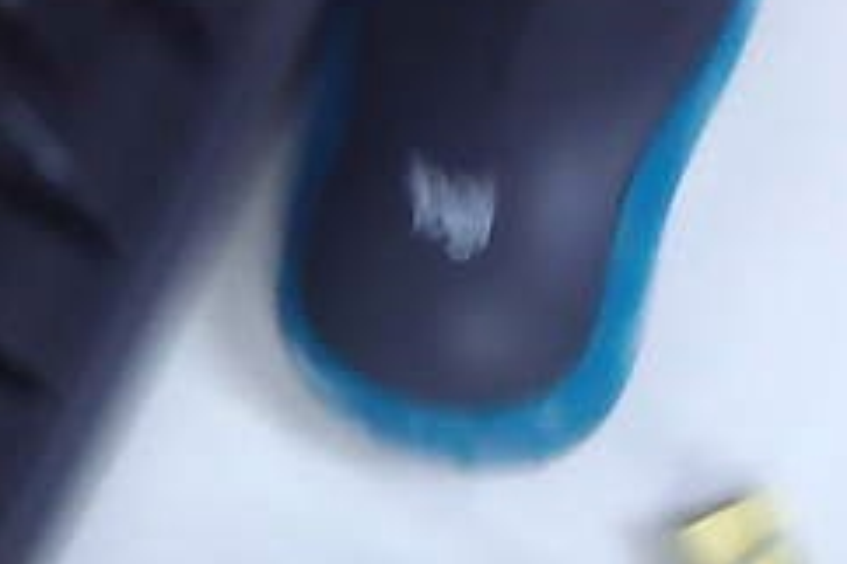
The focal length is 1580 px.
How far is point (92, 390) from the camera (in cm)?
24.2
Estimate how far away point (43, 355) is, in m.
0.24
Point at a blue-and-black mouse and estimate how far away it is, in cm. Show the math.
Location: (544, 15)
Edges: (321, 85), (668, 207)
Size in the image = sqrt((668 - 321)^2 + (207 - 85)^2) = 368 px
True size ≈ 5.2 cm
Distance = focal length * true size / size in the image = 1580 * 5.2 / 368 = 22.3 cm
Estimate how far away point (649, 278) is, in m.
0.23
